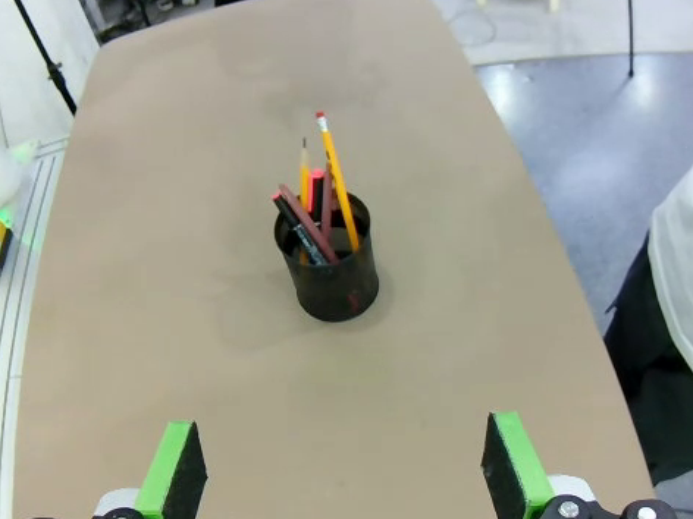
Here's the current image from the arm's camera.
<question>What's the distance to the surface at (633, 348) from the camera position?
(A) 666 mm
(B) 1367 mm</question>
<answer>(A) 666 mm</answer>
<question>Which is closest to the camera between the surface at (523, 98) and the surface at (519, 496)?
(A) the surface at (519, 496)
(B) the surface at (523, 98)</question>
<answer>(A) the surface at (519, 496)</answer>
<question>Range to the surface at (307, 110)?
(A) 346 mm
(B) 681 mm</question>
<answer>(B) 681 mm</answer>
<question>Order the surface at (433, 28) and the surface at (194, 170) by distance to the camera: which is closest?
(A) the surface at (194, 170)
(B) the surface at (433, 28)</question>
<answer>(A) the surface at (194, 170)</answer>
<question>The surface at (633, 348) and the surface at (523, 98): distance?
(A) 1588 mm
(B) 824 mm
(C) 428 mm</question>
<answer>(A) 1588 mm</answer>
